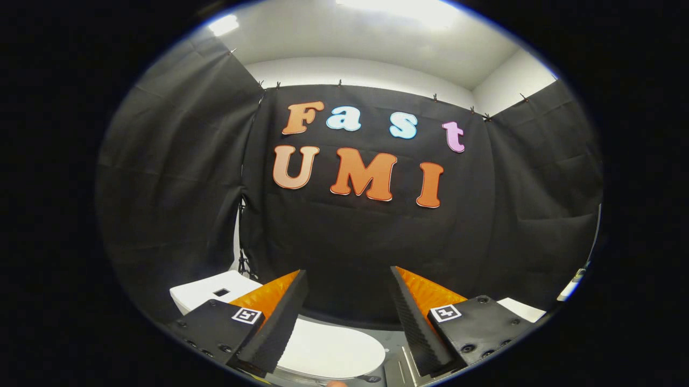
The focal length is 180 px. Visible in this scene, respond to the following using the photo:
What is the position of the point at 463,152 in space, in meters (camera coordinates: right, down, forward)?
(0.810, -0.395, 1.029)

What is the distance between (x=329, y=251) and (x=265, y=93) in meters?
1.513

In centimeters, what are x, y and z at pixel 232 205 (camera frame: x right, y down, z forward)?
(-84.8, 4.1, 107.6)

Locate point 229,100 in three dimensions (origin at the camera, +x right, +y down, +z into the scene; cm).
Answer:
(-80.9, -77.8, 78.5)

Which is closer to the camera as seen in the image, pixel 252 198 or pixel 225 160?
pixel 225 160

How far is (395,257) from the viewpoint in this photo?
1020 mm

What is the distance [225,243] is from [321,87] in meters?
1.555

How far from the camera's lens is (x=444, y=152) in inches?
40.68

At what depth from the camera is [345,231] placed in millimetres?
1052

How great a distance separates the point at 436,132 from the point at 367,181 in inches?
25.72

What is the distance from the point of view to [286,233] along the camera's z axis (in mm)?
1110

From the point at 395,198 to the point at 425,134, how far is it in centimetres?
55.4

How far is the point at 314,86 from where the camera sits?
110.7cm

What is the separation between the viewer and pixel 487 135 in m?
1.006

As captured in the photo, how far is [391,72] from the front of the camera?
1281mm

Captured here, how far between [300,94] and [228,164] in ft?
2.685

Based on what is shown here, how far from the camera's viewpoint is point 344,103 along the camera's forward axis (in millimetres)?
1089

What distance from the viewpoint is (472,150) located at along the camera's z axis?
1.024m

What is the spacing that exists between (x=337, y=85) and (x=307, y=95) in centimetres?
25.7

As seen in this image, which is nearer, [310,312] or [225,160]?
[225,160]
